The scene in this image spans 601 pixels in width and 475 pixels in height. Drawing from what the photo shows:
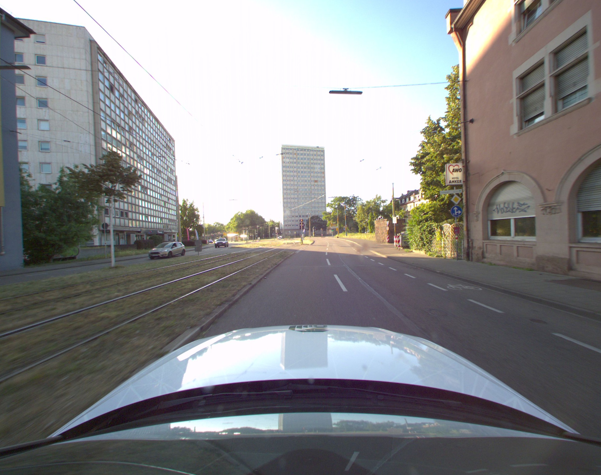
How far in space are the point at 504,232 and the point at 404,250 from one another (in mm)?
10130

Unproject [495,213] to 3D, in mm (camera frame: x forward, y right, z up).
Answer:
(10514, 8864, 1055)

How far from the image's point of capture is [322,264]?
12898mm

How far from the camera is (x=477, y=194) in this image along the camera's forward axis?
11.2 metres

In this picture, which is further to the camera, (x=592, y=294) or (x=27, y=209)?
(x=27, y=209)

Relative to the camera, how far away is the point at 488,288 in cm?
679

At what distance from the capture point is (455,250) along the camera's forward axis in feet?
42.9

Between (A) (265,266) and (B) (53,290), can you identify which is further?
(A) (265,266)

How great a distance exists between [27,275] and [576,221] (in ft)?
84.8

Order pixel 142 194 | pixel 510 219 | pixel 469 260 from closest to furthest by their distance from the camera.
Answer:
pixel 510 219 → pixel 469 260 → pixel 142 194

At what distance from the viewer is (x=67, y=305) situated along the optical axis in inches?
210

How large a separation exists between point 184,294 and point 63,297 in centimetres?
311

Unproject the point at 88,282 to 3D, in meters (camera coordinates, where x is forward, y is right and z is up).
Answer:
(8.91, -7.84, -1.62)

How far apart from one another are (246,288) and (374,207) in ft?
217

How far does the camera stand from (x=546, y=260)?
26.3 feet

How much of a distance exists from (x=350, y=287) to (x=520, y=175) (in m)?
8.12

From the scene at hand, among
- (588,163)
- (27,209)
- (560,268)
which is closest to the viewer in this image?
(588,163)

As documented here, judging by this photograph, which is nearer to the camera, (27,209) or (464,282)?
(464,282)

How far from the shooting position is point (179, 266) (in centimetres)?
1284

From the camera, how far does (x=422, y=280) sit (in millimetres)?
8041

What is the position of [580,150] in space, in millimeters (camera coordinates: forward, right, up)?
(6861, 8377, 2554)

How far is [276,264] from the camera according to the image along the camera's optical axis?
488 inches

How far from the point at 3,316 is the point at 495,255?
612 inches
